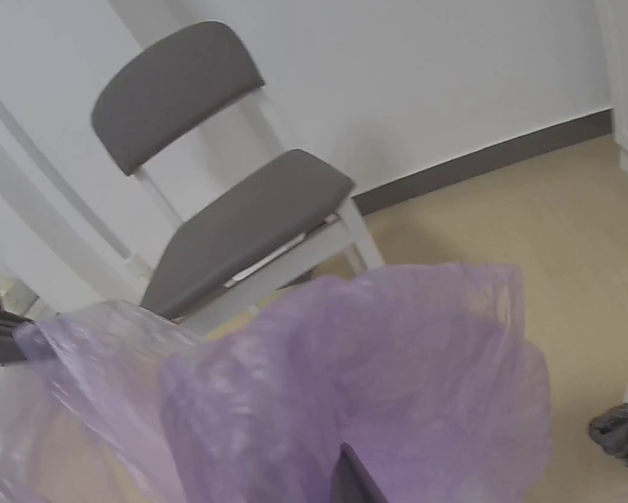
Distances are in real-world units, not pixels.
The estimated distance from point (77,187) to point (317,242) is 1.06m.
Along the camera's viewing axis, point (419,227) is 0.98m out.
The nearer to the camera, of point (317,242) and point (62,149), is point (317,242).
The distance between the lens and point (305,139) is 1.06m.
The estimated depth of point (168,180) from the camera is 0.92m.
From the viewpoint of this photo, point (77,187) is 0.99m away.
